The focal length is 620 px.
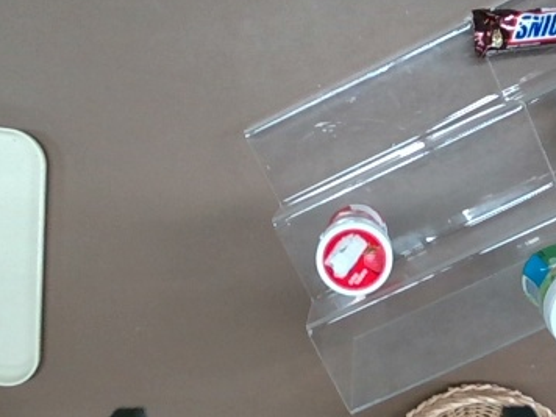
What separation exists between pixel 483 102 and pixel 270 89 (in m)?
0.193

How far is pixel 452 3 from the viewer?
20.90 inches

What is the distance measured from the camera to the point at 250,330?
0.619m

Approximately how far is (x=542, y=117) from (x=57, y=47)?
44.5 centimetres

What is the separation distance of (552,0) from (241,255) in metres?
0.367

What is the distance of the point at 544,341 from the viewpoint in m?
0.572

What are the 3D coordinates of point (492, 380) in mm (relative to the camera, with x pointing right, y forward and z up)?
(211, 590, -170)

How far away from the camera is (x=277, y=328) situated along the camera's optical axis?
0.614 meters

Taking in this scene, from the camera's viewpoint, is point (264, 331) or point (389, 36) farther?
point (264, 331)

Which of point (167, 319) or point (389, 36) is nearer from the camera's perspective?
point (389, 36)

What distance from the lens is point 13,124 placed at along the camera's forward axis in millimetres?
619

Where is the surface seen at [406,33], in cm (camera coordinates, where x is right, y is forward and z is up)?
(11.4, 54.1, 15.7)

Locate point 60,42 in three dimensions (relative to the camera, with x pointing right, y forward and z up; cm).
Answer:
(-19.3, 59.5, 15.0)

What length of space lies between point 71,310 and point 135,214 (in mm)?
117

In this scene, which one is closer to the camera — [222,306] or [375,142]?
[375,142]

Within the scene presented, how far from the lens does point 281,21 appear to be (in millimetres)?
559

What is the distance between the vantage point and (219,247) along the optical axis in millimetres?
608

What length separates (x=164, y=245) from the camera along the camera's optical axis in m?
0.616

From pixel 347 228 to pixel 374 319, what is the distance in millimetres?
201

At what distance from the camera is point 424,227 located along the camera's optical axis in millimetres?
570

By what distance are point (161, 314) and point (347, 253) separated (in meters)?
0.283
